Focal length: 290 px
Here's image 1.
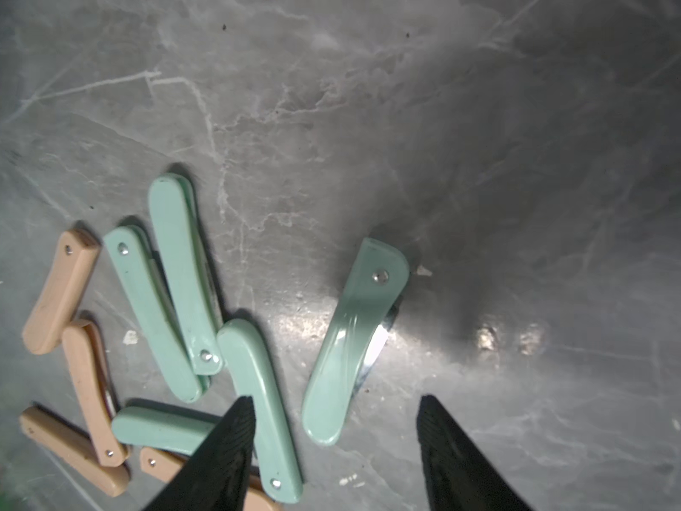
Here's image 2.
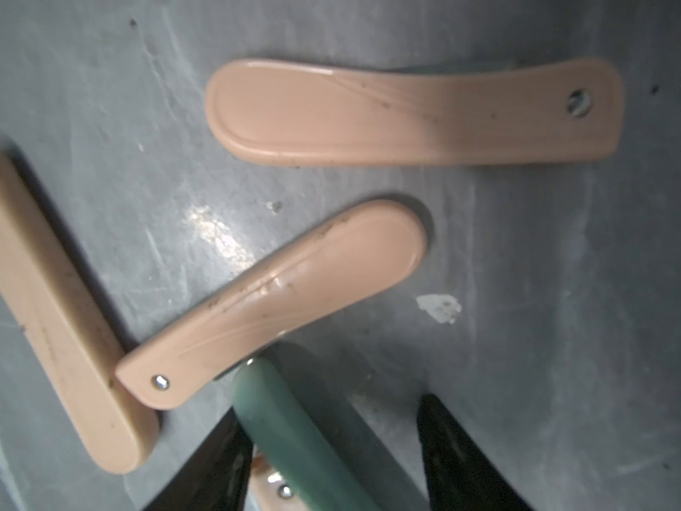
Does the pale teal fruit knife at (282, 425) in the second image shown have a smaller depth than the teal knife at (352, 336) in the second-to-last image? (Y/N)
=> Y
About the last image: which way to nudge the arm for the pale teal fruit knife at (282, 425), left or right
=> left
